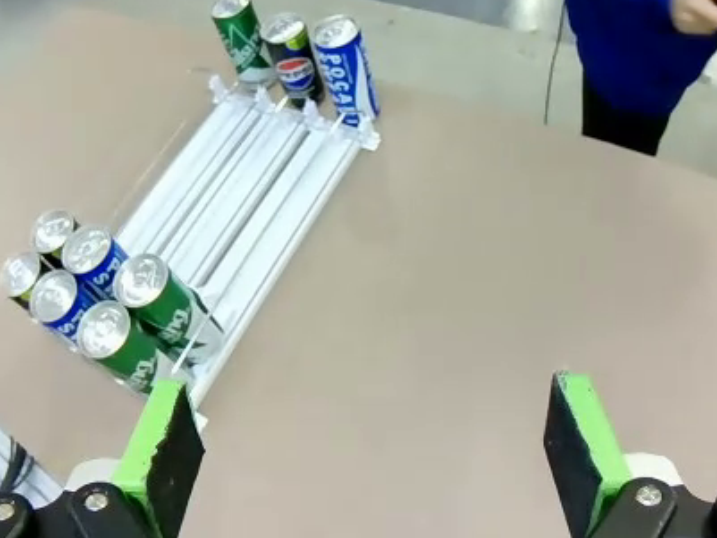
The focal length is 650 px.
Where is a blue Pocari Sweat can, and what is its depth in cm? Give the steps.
Location: (337, 36)
Opposite edges: (322, 76), (368, 65)
Apparent size = sqrt((368 - 322)**2 + (76 - 65)**2) = 47 px
Real size ~ 5.1 cm
Depth = focal length * real size / apparent size = 650 * 5.1 / 47 = 70.5 cm
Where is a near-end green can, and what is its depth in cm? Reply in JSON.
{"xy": [109, 338], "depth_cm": 48.9}
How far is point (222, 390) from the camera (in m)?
0.602
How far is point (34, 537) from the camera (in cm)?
8.4
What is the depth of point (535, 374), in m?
0.564
